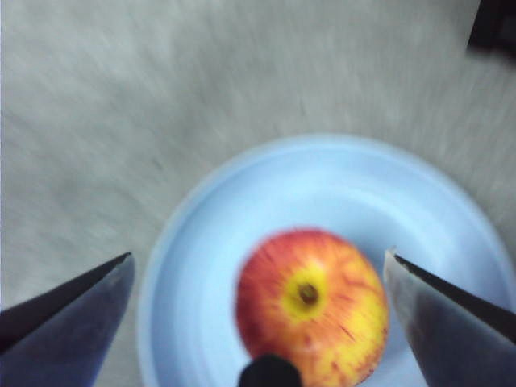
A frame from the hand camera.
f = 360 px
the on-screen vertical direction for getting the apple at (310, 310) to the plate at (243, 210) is up
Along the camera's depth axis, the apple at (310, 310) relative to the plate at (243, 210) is closer.
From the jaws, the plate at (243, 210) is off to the left as seen in the photo.
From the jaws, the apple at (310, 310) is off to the right as seen in the photo.
